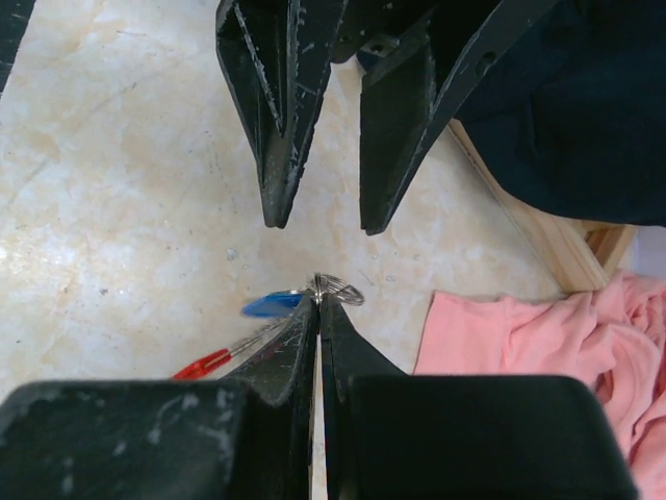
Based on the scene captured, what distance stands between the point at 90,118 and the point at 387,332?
285 mm

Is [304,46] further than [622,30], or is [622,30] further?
[622,30]

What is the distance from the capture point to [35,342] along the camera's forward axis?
9.82 inches

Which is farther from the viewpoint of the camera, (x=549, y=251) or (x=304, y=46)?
(x=549, y=251)

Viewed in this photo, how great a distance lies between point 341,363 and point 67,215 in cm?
25.7

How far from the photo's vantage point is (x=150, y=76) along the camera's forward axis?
0.302m

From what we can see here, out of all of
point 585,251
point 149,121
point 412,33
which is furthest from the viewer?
point 585,251

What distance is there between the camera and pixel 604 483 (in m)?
0.029

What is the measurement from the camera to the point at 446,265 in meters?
0.406

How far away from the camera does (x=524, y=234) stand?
0.457m

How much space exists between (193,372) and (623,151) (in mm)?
356

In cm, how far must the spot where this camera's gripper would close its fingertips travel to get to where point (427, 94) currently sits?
8.9

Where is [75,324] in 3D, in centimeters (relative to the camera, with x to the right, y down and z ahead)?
(-16.6, 4.6, 26.0)

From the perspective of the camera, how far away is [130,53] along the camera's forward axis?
298 millimetres

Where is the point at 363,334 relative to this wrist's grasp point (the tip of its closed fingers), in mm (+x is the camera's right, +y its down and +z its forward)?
(30, 50, 204)

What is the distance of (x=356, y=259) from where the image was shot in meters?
0.360

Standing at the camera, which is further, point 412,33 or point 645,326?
point 645,326

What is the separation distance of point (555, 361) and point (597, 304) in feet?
0.305

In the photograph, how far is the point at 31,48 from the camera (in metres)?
0.271

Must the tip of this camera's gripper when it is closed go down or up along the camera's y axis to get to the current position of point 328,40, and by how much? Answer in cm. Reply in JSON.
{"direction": "up", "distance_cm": 8.4}

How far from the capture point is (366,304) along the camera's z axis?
358 mm

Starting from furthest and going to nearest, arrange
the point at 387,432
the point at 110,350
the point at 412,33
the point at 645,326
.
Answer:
the point at 645,326 > the point at 110,350 > the point at 412,33 > the point at 387,432

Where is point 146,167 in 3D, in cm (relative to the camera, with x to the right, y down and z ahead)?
(-13.5, -6.2, 29.2)

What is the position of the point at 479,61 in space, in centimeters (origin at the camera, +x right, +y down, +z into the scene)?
(5.3, -6.9, 14.7)

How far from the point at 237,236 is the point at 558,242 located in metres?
0.336

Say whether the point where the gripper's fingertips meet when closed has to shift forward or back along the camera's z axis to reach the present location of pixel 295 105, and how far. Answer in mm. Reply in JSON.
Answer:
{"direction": "back", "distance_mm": 18}

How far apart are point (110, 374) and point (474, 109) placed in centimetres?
36.2
